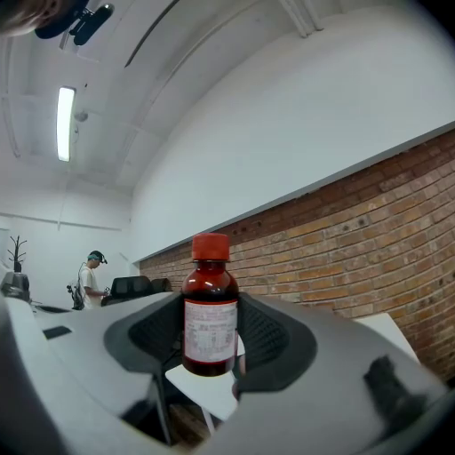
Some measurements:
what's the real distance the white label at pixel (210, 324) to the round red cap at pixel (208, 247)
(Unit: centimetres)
6 cm

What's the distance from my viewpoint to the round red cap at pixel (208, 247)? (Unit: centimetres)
11 cm

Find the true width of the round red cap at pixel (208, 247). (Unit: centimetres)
2 cm

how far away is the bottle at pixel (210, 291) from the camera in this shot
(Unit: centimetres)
10 cm

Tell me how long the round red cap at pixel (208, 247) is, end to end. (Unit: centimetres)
3 cm

